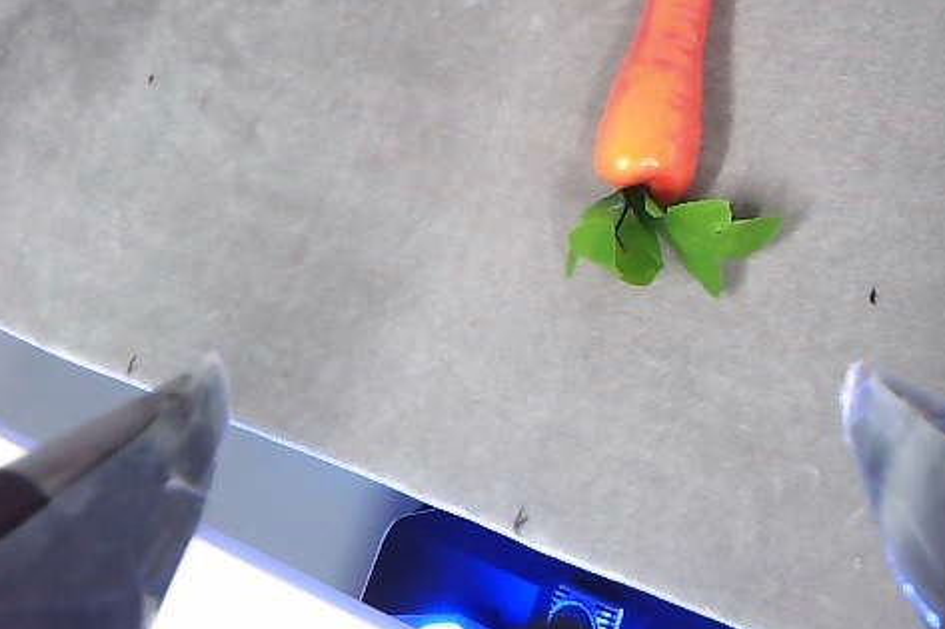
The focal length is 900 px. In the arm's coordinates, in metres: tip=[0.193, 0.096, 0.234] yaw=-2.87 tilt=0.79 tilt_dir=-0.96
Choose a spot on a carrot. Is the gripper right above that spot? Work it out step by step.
Carrot: at (650, 128)
Where the gripper would land: (730, 494)
Offset right in the image ≈ -0.017 m
Offset up in the image ≈ 0.133 m
Image right, in the arm's axes = (cos(yaw), sin(yaw)) = (cos(-2.87), sin(-2.87)) = (-0.963, -0.268)
Image up, in the arm's axes = (-sin(yaw), cos(yaw)) = (0.268, -0.963)
Move = offset right · image right + offset up · image up = -0.017 · (-0.963, -0.268) + 0.133 · (0.268, -0.963) = (0.052, -0.124) m
Goal = tip + move = (0.193, 0.096) + (0.052, -0.124) = (0.245, -0.028) m
Length of the move = √(0.052² + (-0.124)²) = 0.134 m
Lined up (within 0.02 m)? 0.134 ≥ 0.02, so no
